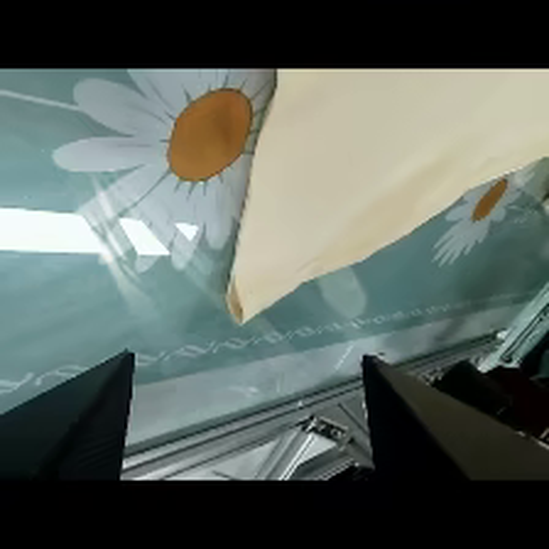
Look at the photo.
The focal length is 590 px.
Question: Along the viewing direction, how far away is the surface at column 77, row 126? Reply in plain English.
Answer: 18.7 cm or so.

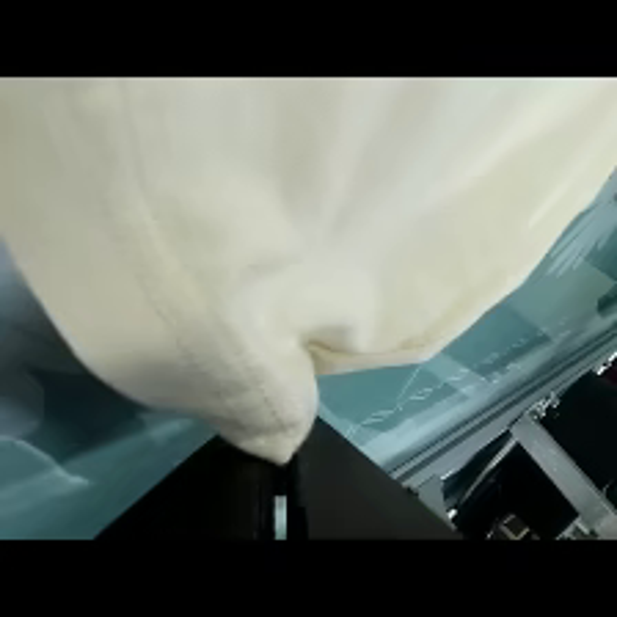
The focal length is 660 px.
Question: Along the viewing direction, how far away is the surface at column 538, row 431? Reply in plain English.
Answer: 48.3 cm or so.

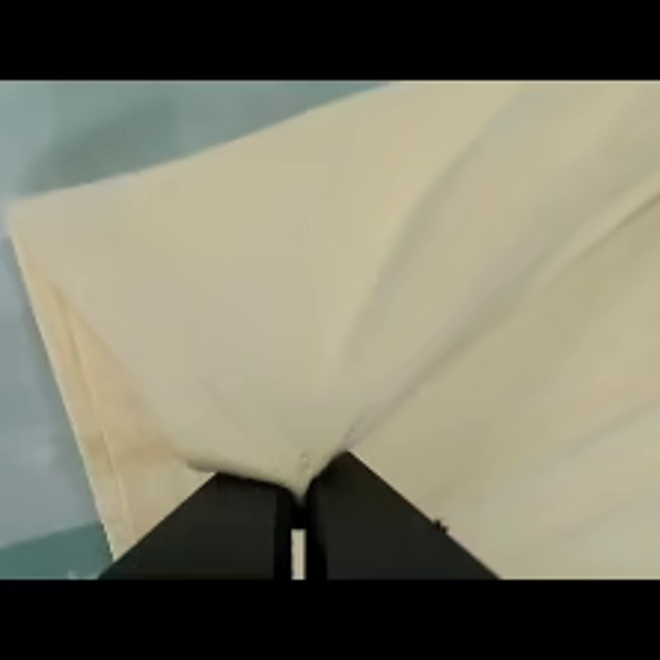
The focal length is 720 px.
Question: Along the viewing direction, how far away is the surface at column 49, row 295? Reply in plain English.
Answer: 23.0 cm or so.

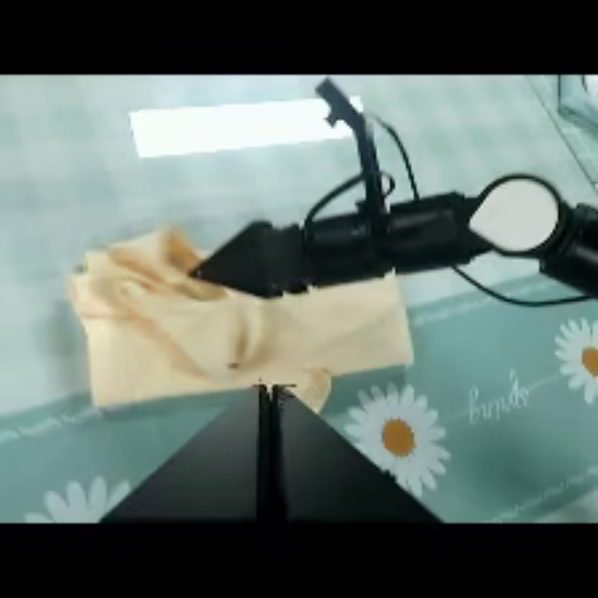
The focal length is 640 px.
Question: Along the viewing direction, how far away is the surface at column 412, row 150? Reply in plain English.
Answer: 84.2 cm or so.

